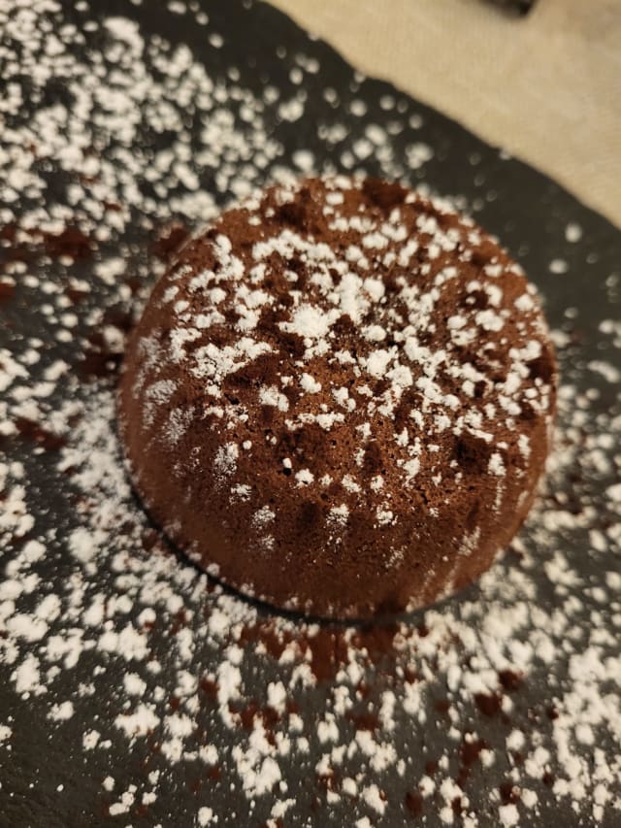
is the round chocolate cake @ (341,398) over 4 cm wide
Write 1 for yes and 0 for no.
1
